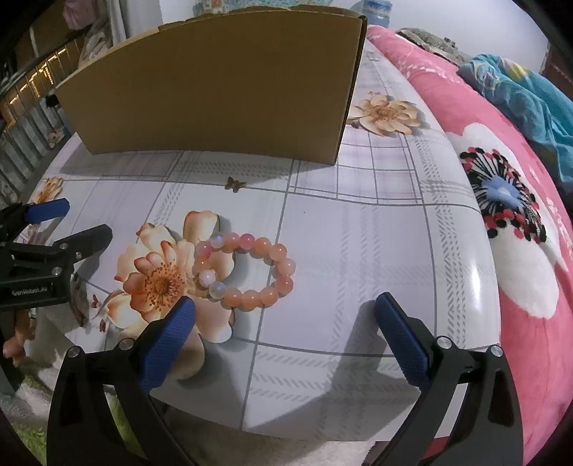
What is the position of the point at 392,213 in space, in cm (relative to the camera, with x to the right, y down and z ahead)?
(7.2, -1.6, 13.3)

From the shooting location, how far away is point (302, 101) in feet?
0.374

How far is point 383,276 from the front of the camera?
0.115 metres

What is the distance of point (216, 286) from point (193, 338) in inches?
1.30

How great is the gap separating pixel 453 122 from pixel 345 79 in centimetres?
19.6

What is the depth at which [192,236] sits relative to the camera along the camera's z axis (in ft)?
0.438

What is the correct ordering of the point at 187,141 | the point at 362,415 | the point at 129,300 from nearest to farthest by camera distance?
the point at 362,415
the point at 129,300
the point at 187,141

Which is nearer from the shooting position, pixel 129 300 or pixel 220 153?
pixel 129 300

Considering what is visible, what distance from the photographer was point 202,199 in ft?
0.482

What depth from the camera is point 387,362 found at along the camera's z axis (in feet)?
0.304

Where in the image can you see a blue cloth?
(529,96)

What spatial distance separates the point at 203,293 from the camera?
0.381 ft

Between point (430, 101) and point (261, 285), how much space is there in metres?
0.321

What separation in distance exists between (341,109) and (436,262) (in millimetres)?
110

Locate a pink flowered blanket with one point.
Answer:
(519, 233)

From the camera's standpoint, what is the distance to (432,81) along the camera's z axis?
8.89 inches

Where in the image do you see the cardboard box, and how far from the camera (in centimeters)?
(214, 85), 10.9 centimeters

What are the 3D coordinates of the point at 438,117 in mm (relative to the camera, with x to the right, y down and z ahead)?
(194, -151, 196)

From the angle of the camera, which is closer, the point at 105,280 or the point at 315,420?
the point at 315,420

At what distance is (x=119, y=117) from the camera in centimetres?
13.3

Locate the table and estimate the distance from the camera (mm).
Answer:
(358, 251), 125 mm
